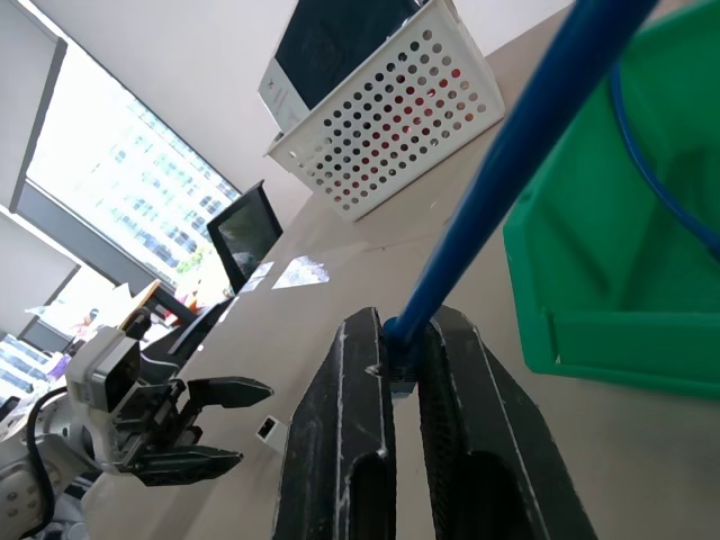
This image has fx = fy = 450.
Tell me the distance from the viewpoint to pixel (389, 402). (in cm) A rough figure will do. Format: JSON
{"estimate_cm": 7}
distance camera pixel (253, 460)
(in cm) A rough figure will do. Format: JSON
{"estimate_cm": 33}
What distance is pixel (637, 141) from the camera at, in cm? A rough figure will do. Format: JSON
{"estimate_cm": 22}
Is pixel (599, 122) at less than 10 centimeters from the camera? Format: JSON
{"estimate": false}
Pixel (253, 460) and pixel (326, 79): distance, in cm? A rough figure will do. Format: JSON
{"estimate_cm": 38}
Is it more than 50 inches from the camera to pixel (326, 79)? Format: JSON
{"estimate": false}
